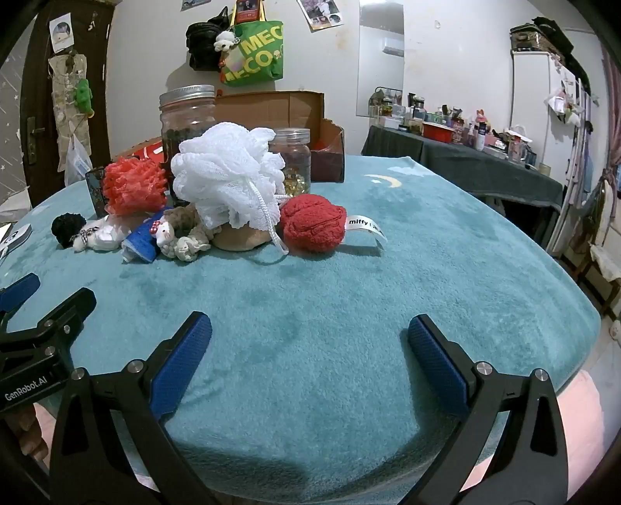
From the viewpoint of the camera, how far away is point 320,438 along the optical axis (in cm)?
6.5

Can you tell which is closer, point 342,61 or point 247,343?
point 247,343

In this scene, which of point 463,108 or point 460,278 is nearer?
point 460,278

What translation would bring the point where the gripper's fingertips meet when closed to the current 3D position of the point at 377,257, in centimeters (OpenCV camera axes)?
(4.7, -3.0, 3.2)

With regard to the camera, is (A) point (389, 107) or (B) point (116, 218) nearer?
(B) point (116, 218)

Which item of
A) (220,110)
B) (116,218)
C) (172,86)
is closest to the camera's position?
(116,218)

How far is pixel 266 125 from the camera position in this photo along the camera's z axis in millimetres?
480

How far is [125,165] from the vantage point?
0.146 m

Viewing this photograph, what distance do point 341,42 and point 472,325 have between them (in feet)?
4.979

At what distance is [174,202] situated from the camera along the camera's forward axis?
21.1 centimetres

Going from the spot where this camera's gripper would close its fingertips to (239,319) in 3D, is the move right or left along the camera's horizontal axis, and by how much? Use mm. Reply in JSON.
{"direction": "left", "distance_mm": 35}

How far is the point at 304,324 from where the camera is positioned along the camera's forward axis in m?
0.112

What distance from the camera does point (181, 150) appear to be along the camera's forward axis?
0.465 ft

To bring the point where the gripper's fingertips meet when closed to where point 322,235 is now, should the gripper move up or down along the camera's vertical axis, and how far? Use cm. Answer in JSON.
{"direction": "up", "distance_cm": 4.4}

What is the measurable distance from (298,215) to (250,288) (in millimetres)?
57

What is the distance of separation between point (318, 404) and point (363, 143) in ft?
4.876

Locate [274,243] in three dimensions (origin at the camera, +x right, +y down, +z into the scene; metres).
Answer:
(-0.023, -0.003, 0.163)

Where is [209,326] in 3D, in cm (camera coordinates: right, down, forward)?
(-4.7, 3.7, 10.1)

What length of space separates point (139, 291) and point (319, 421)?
0.128 metres

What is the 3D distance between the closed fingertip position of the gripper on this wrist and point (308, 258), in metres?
0.042

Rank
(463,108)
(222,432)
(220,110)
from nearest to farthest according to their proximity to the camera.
(222,432) → (220,110) → (463,108)

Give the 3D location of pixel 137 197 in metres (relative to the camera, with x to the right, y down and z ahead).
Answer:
(-0.138, -0.041, 0.155)

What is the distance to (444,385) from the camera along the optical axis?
0.066m

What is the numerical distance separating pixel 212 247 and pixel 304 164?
0.366 feet

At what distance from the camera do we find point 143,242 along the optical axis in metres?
0.147

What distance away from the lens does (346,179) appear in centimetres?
32.7

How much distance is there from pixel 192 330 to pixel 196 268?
0.226 ft
